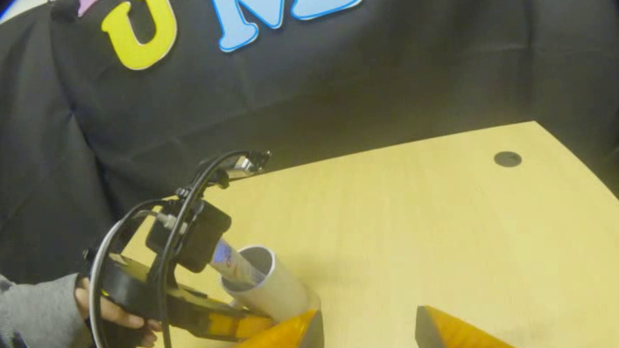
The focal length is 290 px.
Q: wooden desktop visible?
A: Yes
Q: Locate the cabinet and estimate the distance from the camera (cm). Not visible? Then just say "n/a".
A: n/a
Q: Any cup in view?
A: Yes
